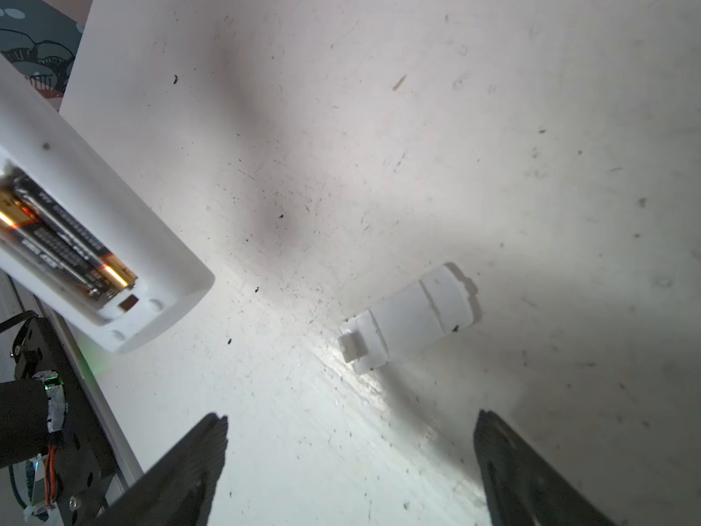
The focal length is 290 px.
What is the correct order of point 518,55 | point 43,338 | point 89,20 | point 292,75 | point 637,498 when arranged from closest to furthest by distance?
1. point 637,498
2. point 518,55
3. point 292,75
4. point 43,338
5. point 89,20

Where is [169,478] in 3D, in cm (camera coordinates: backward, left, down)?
(-6.8, 4.1, 4.6)

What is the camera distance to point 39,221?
0.330ft

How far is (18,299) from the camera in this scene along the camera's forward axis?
0.358 metres

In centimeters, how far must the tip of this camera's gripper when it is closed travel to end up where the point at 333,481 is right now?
6.7

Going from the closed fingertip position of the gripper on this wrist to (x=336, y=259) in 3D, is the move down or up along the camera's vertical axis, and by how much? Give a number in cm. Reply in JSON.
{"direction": "up", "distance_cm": 5.1}

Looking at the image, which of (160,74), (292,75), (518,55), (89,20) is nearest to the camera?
(518,55)

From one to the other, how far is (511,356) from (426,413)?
0.134 ft

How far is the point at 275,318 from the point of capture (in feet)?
0.543

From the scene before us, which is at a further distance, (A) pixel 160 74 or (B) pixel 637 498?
(A) pixel 160 74

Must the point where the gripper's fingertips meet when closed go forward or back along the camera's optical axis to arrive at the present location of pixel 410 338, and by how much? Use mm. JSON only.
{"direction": "forward", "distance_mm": 34}

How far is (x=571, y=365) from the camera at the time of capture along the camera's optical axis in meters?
0.101

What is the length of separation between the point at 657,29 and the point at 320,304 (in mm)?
160

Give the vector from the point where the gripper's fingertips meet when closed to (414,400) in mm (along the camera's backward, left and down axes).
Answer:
(-31, -28, 6)

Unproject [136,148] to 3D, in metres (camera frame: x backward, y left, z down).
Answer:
(-0.257, 0.186, -0.093)

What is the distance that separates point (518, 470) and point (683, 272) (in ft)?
0.253

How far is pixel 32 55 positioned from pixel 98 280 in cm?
47.5

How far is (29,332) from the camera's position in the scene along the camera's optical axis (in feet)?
1.024

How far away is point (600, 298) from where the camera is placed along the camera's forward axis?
0.324 ft

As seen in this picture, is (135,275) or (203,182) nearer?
(135,275)

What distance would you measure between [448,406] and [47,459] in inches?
13.38

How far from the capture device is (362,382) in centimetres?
13.8

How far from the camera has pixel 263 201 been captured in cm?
17.7

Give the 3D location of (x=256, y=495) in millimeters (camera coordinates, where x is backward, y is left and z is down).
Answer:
(-162, 51, 118)

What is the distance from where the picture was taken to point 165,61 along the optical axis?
0.247m

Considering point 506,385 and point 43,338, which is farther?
point 43,338

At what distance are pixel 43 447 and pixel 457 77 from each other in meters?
0.392
